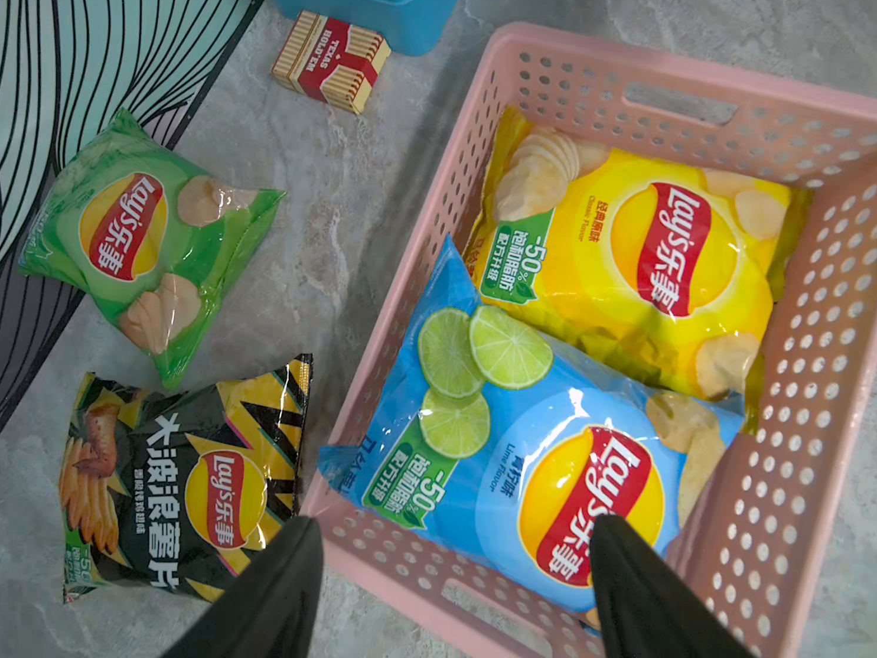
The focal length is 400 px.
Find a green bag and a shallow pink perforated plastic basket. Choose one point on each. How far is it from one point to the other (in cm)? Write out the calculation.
Green bag: at (144, 231), depth ≈ 30.9 cm
Shallow pink perforated plastic basket: at (857, 147), depth ≈ 23.4 cm
Difference in the image plane ≈ 47.9 cm
Depth difference = 30.9 − 23.4 = 7.5 cm
Straight-line distance = √(difference in the image plane² + depth difference²) = √(47.9² + 7.5²) = 48.5 cm
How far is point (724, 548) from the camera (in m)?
0.245
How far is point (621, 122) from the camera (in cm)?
28.4
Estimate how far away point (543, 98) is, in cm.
29.0
